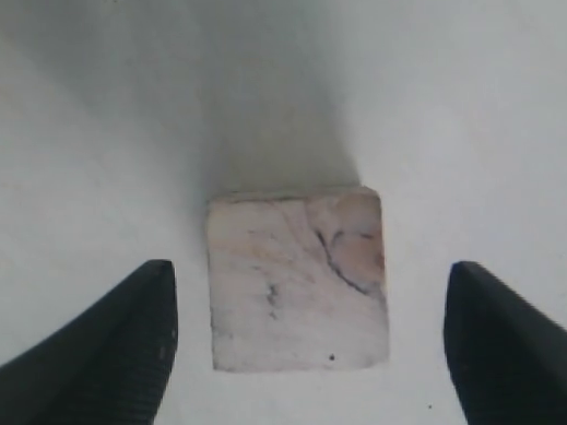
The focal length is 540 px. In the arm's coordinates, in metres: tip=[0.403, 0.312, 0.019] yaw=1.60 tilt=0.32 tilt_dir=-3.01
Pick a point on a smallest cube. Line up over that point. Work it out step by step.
Smallest cube: at (297, 280)
Going straight down, the gripper lands at: (307, 292)
Error right in the picture ≈ -0.002 m
Error up in the picture ≈ 0.002 m
Picture right, in the arm's axes = (cos(yaw), sin(yaw)) = (cos(1.60), sin(1.60)) = (-0.029, 1.000)
Picture up, in the arm's axes = (-sin(yaw), cos(yaw)) = (-1.000, -0.029)
Move = error right * picture right + error up * picture up = -0.002 * (-0.029, 1.000) + 0.002 * (-1.000, -0.029) = (-0.002, -0.002) m
New position = tip + move = (0.403, 0.312) + (-0.002, -0.002) = (0.401, 0.310) m
Distance to move = sqrt((-0.002)^2 + (-0.002)^2) = 0.003 m
Lined up to begin with (within 0.02 m)? 0.003 < 0.02, so yes
